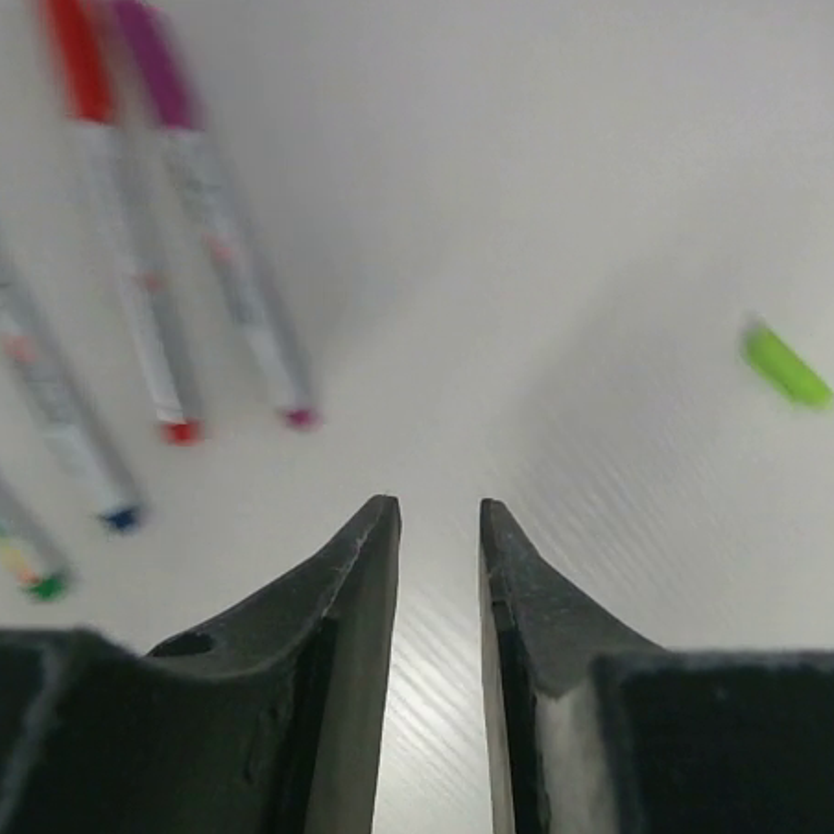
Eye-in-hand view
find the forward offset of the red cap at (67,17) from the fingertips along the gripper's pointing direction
about 14.3 cm

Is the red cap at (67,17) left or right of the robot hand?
left

